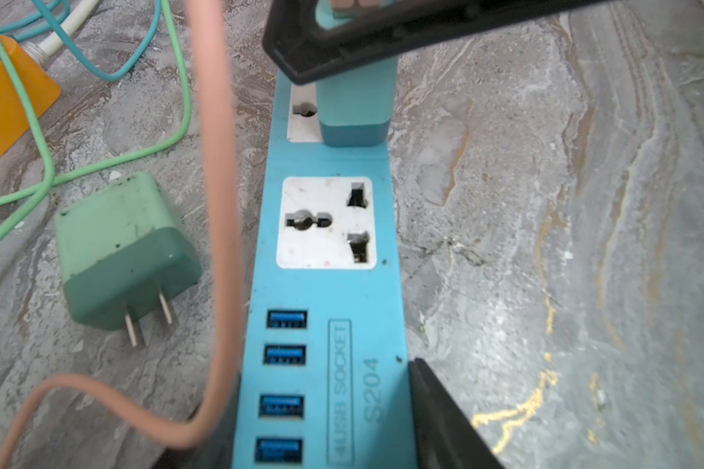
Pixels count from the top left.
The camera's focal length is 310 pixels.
[request] How much higher or lower than the tool line is the blue strip seen at (320,293), as seen by the wrist camera? [centimetres] Answer in a sentence.
[reply] The up/down move of the end effector in its own frame that lines it up with the blue strip seen at (320,293) is 1.9 cm up.
[request] Side of the loose green charger seen at (121,249) with respect to the end effector: left or right? Answer in a sentence.
[reply] The loose green charger seen at (121,249) lies to the gripper's left.
[request] How much do the fingers need to go left or right to get in line with the blue strip seen at (320,293)? [centimetres] Answer in a sentence.
[reply] The left-right offset of the blue strip seen at (320,293) with respect to the end effector is 0.1 cm to the left.
[request] How far vertically does the loose green charger seen at (121,249) sit from the gripper's forward line, in the gripper's own frame? [centimetres] Answer in a sentence.
[reply] In the wrist view, the vertical jog that puts the tool tip in line with the loose green charger seen at (121,249) is 2.3 cm up.
